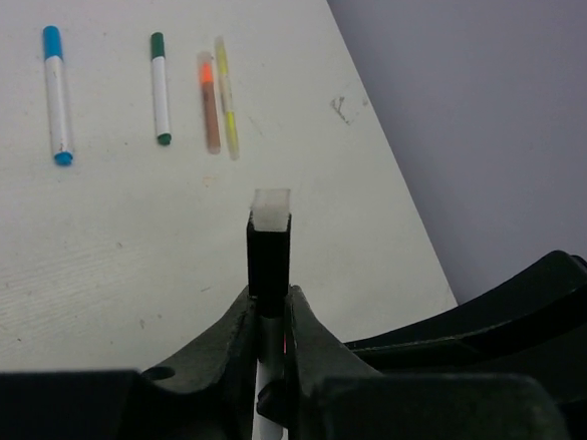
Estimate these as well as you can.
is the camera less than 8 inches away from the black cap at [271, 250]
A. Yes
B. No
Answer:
A
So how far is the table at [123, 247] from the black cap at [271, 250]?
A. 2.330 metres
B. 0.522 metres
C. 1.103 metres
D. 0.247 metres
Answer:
D
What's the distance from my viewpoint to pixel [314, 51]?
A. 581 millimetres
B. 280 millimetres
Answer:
A
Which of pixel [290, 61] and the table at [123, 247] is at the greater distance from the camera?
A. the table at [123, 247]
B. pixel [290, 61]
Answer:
B
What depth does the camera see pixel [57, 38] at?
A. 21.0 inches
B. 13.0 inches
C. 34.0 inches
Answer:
B
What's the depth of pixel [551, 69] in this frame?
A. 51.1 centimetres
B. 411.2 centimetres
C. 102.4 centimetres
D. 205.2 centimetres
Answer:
A
